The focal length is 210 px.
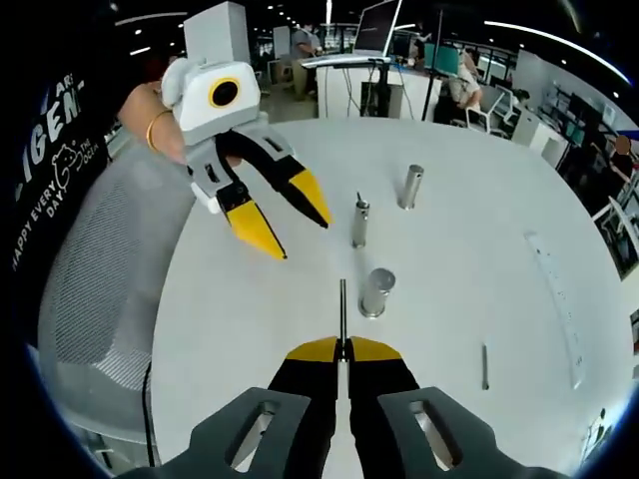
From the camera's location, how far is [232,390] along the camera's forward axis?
0.497 ft

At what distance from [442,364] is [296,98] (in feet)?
12.622

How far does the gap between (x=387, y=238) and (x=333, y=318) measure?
0.121m

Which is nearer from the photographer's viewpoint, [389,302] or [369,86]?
[389,302]

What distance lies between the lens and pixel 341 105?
5.323 feet

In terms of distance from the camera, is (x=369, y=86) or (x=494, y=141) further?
(x=369, y=86)

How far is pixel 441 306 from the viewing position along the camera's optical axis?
20.1 cm

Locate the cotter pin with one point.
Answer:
(342, 309)

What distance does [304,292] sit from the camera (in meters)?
0.217

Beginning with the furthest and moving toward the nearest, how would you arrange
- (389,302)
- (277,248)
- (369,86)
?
(369,86) → (389,302) → (277,248)

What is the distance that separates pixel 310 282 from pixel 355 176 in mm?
199

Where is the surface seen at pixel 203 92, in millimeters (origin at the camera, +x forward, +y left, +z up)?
(102, 94, 111)

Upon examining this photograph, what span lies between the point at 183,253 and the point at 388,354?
0.292 meters

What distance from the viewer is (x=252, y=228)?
0.439ft

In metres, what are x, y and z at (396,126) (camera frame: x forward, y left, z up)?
(0.475, -0.170, 0.308)

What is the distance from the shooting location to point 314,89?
2816 millimetres

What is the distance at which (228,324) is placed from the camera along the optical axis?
0.634 feet

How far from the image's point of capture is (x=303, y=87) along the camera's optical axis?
8.895 ft
